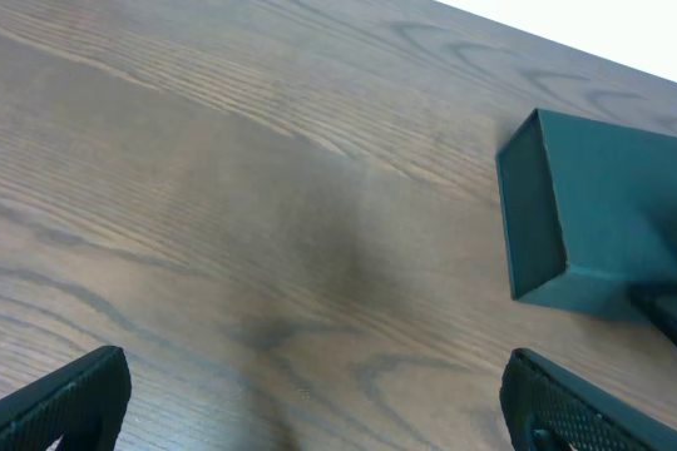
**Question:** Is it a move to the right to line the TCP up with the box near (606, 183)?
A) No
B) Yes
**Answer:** B

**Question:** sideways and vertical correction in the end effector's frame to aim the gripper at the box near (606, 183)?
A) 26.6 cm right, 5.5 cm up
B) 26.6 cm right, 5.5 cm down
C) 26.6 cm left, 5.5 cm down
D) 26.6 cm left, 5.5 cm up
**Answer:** B

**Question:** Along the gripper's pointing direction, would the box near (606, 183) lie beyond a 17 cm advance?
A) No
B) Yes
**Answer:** B

